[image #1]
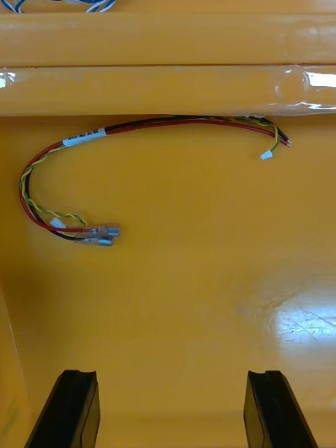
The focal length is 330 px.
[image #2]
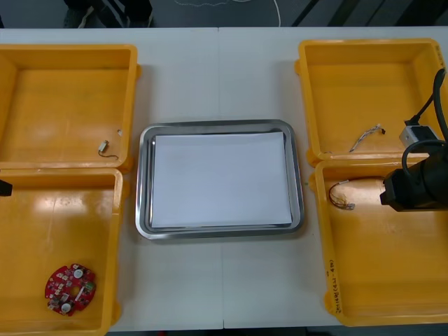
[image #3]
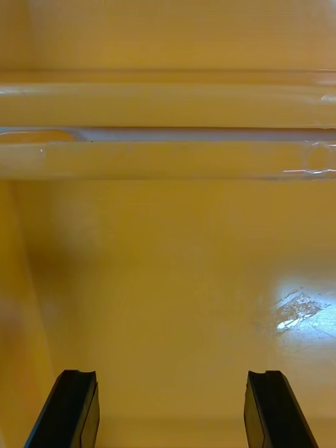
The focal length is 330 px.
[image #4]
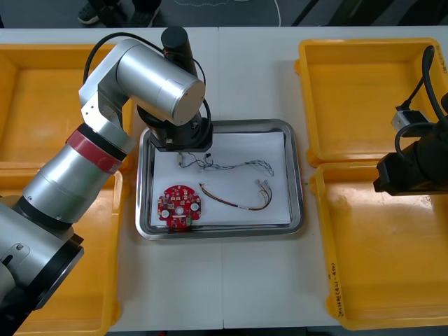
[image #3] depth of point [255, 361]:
25.4 centimetres
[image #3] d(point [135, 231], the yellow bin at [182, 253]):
3.3 centimetres
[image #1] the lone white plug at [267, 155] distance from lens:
18.2 centimetres
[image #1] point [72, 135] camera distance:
18.1 centimetres
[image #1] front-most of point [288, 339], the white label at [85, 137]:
the white label at [85, 137]
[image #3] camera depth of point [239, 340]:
24.6 centimetres
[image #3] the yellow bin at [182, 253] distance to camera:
21.7 centimetres
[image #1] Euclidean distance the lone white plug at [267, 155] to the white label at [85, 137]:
10.0 centimetres
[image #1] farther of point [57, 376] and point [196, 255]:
point [57, 376]
